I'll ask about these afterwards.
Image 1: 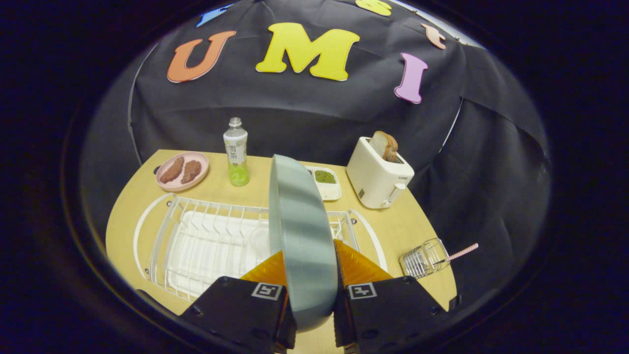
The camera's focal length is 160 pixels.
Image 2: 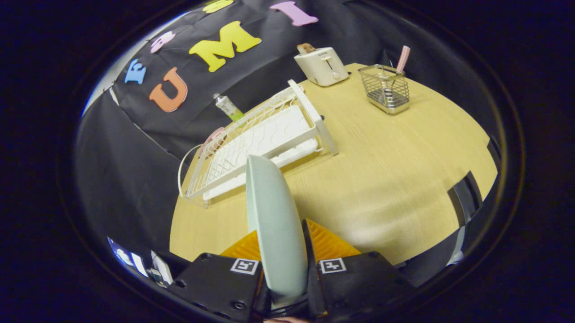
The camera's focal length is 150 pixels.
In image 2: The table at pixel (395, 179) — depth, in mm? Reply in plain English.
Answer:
The distance between the lens and the table at pixel (395, 179) is 172mm.
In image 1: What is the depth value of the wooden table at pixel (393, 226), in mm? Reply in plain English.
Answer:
The wooden table at pixel (393, 226) appears at a camera distance of 449mm.
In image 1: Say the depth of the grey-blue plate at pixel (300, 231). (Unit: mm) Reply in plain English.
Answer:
Seen from the camera, the grey-blue plate at pixel (300, 231) lies at a depth of 94mm.
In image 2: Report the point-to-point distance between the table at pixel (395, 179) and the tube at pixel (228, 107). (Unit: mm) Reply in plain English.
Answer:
The vector from the table at pixel (395, 179) to the tube at pixel (228, 107) has a length of 614mm.
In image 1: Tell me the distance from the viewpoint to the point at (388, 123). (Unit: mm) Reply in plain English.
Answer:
The point at (388, 123) has a depth from the camera of 641mm.
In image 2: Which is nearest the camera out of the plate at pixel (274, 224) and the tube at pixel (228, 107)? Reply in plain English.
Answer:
In the comparison between the plate at pixel (274, 224) and the tube at pixel (228, 107), the closer to the camera is the plate.
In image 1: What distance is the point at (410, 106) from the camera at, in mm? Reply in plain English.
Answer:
The z-distance from the camera to the point at (410, 106) is 586mm.
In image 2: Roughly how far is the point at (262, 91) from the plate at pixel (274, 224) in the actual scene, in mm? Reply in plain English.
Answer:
Going straight from the point at (262, 91) to the plate at pixel (274, 224) covers 825mm.
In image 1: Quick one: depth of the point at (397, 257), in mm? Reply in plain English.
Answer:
The point at (397, 257) is at a depth of 347mm.
